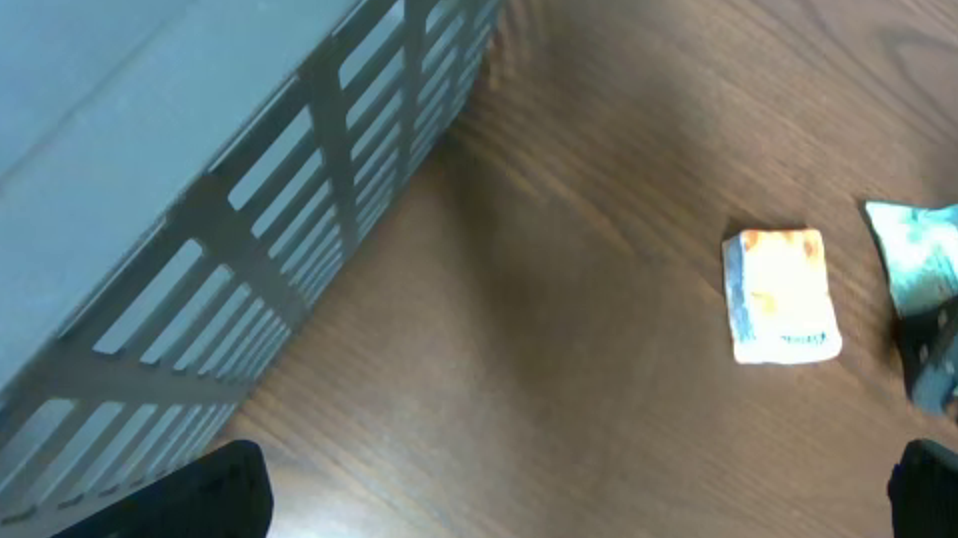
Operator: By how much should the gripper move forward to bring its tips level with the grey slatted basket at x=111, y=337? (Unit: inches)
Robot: 1.4
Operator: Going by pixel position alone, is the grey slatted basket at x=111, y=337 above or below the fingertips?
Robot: above
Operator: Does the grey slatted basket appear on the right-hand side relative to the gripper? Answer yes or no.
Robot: no
